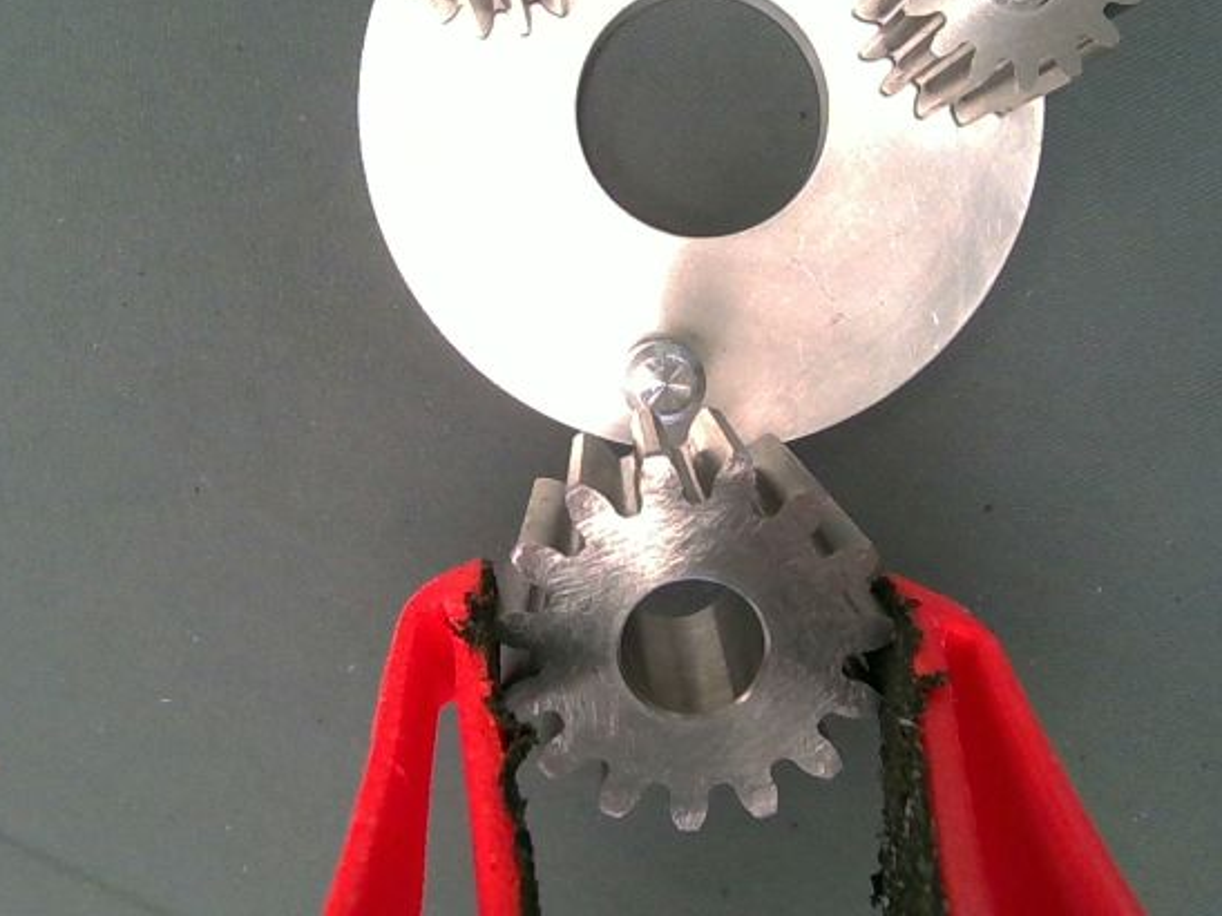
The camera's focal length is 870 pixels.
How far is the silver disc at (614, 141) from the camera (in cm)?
17.4
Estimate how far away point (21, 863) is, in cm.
18.8
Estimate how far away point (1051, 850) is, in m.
0.065
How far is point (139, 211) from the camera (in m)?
0.177
